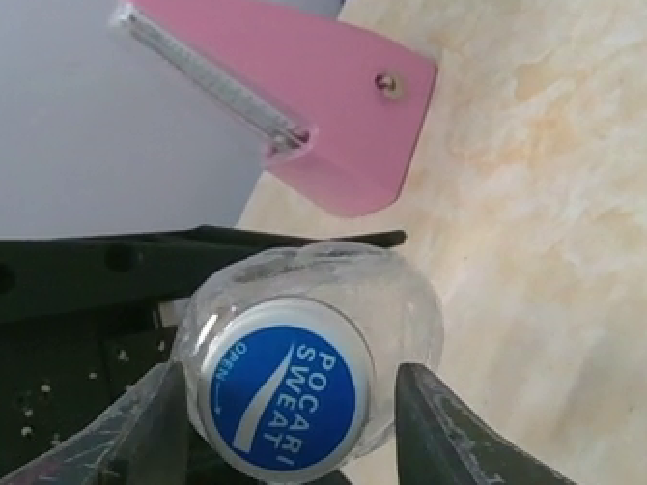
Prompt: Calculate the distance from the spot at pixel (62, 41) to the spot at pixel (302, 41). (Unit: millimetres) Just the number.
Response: 305

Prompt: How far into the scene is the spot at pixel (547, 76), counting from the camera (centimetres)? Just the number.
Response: 45.6

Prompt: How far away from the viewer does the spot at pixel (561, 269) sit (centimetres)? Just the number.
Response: 38.5

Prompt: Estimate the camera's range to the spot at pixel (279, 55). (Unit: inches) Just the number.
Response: 20.2

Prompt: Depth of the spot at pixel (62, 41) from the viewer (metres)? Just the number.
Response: 0.731

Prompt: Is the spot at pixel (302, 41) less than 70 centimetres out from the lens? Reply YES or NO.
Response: YES

